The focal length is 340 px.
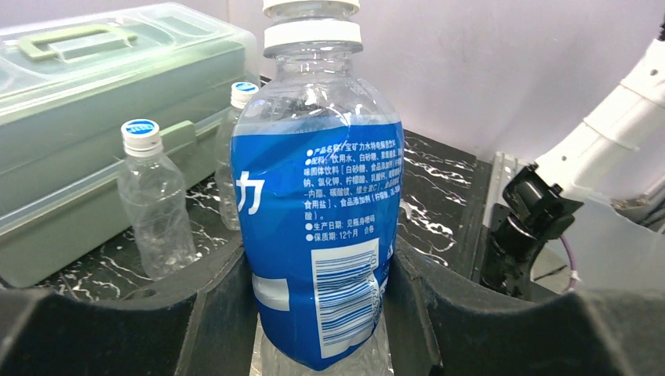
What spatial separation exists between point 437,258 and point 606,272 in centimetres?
29.5

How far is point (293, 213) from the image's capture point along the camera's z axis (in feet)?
0.30

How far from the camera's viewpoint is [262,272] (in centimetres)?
10.2

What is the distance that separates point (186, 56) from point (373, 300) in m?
0.44

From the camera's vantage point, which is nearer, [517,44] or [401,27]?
[517,44]

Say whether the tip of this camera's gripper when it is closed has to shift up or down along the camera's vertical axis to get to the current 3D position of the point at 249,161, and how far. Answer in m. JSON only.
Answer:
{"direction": "up", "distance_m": 0.026}

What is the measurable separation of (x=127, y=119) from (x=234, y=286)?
1.261 feet

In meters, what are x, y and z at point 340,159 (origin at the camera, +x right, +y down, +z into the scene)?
(0.004, -0.008, 0.090)

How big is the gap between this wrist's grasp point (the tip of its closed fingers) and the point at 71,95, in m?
0.34

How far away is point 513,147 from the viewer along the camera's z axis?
2.434ft

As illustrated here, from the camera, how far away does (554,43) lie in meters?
0.60

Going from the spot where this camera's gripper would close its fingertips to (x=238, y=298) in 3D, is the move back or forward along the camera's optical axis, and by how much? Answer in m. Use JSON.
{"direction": "back", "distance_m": 0.045}

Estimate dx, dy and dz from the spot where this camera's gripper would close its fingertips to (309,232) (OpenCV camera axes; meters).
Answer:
(-0.002, -0.007, -0.057)

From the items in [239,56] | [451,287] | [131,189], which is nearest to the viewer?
[451,287]

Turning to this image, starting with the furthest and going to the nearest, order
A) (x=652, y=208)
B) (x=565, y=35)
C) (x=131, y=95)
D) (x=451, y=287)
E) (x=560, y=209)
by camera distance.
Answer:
(x=652, y=208)
(x=565, y=35)
(x=560, y=209)
(x=131, y=95)
(x=451, y=287)

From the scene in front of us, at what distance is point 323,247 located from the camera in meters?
0.09

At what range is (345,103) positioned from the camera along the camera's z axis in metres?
0.09

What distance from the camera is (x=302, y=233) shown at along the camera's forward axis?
3.63 inches

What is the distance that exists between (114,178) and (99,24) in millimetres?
224

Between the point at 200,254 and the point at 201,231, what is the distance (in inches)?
1.69

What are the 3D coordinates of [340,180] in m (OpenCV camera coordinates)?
(0.004, -0.003, 0.090)

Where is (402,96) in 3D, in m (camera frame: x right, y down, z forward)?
(0.177, -0.219, 0.784)

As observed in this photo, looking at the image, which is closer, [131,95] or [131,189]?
[131,189]

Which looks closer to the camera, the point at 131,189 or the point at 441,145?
the point at 131,189

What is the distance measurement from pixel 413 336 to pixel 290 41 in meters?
0.09

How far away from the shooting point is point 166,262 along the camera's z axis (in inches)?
15.49

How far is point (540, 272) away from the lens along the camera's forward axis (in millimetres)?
528
